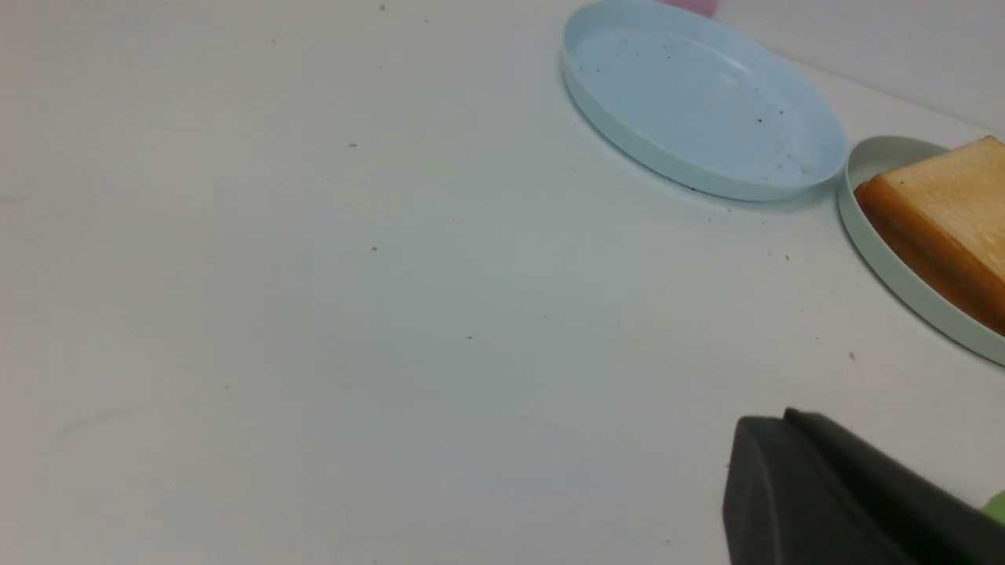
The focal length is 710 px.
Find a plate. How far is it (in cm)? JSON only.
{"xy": [692, 99], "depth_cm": 45.0}
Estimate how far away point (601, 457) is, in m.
0.25
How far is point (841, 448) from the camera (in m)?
0.10
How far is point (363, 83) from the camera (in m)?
0.36
